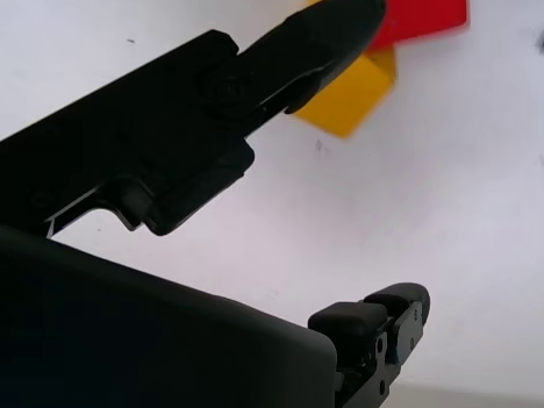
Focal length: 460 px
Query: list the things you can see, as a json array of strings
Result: ["black gripper", "yellow-orange block", "red block", "white surface"]
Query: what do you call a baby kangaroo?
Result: a joey
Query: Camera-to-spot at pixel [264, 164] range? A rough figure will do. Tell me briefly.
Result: 34cm.
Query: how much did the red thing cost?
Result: i can't tell its price from a photo.
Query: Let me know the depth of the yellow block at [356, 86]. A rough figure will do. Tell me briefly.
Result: 22cm, roughly.
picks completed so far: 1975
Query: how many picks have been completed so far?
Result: 1975 picks have been completed so far.
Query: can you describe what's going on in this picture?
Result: a black gripper with two fingers is open over a plain white surface. near the top edge there are a couple of brightly coloured objects, one yellow-orange and one red, partly hidden or cut off. the surface also has a few small dark marks on it.
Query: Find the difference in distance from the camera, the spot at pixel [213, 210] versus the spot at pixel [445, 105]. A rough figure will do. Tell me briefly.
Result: The spot at pixel [213, 210] is farther by 12cm.
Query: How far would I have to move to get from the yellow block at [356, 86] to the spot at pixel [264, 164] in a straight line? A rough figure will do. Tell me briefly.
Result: Around 14cm, point to point.
